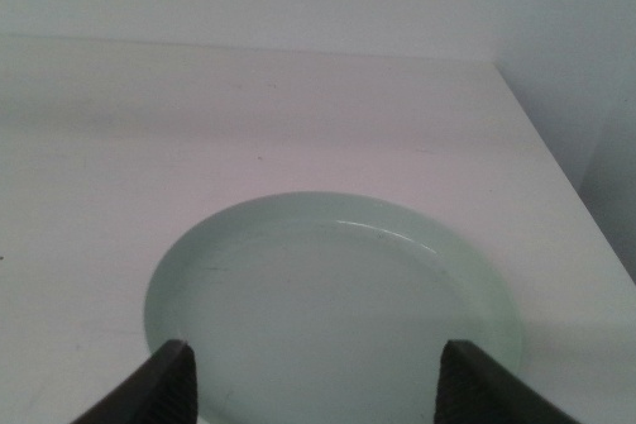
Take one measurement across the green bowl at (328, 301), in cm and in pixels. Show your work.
Physical span ≈ 18.8 cm
Edge pixels: (144, 322), (519, 322)
Span in the image = 519 - 144 = 375 px
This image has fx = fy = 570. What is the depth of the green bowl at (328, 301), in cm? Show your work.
Distance = focal length · physical span / span in the image = 570 · 18.8 / 375 = 28.6 cm
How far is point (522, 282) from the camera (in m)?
0.336
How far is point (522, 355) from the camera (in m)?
0.274
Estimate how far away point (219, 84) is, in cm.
53.2
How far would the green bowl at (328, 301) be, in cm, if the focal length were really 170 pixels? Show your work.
Distance = focal length · physical span / span in the image = 170 · 18.8 / 375 = 8.5 cm
